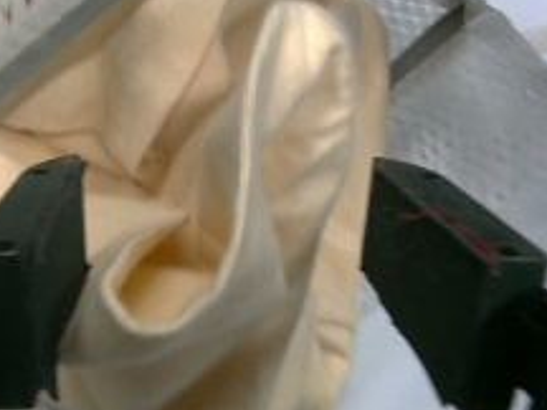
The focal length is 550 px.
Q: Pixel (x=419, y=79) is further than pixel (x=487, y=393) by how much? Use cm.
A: 16.4
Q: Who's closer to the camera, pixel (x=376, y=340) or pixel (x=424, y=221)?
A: pixel (x=424, y=221)
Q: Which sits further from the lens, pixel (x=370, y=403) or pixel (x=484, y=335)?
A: pixel (x=370, y=403)
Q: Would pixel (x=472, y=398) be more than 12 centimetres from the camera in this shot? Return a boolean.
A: false
